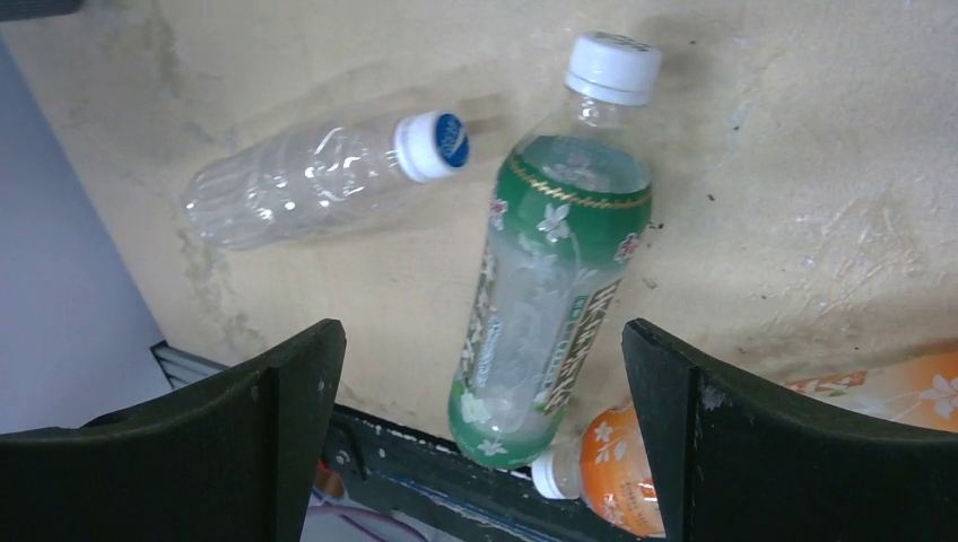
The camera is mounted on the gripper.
To fit around the green bottle @ (555, 271), the fingers should spread 6 centimetres.
Measured from the camera, the closer of the green bottle @ (555, 271) and the orange bottle @ (633, 474) is the green bottle.
